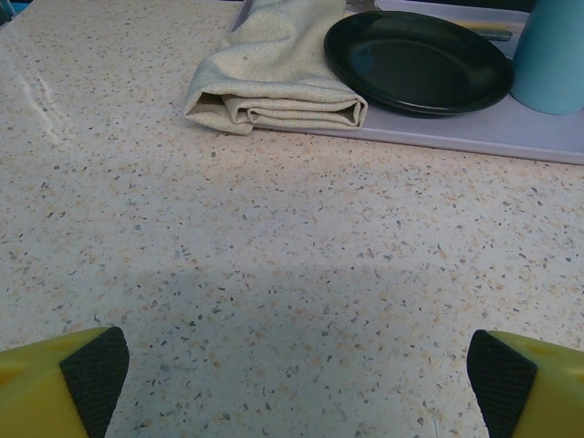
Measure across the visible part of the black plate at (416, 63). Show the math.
Real span ≈ 14.4 cm
Opposite edges: (326, 38), (509, 88)
Span in the image = sqrt((509 - 326)^2 + (88 - 38)^2) = 190 px
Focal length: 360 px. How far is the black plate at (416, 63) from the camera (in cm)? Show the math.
Depth = focal length * real span / span in the image = 360 * 14.4 / 190 = 27.3 cm
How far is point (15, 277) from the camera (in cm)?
18.0
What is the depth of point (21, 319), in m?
0.166
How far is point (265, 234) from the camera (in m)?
0.201
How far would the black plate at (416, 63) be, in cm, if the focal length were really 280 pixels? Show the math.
Depth = focal length * real span / span in the image = 280 * 14.4 / 190 = 21.2 cm
